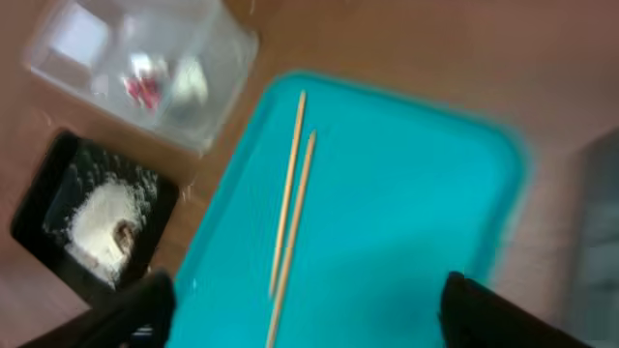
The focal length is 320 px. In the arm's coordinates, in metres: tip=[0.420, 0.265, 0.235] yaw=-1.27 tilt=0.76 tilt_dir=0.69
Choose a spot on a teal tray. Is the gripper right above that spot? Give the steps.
Teal tray: pixel (418, 173)
Spot straight below the gripper: (389, 266)
Offset right in the picture ≈ 0.034 m
Offset up in the picture ≈ 0.091 m
Picture right, in the arm's axes = (cos(yaw), sin(yaw)) = (cos(-1.27), sin(-1.27)) = (0.296, -0.955)
Picture up, in the arm's axes = (-sin(yaw), cos(yaw)) = (0.955, 0.296)
Move = offset right · picture right + offset up · picture up = 0.034 · (0.296, -0.955) + 0.091 · (0.955, 0.296) = (0.097, -0.006) m
Target = tip + move = (0.420, 0.265) + (0.097, -0.006) = (0.517, 0.259) m
Distance to move = √(0.097² + (-0.006)²) = 0.097 m
Lined up (within 0.02 m)? 0.097 ≥ 0.02, so no
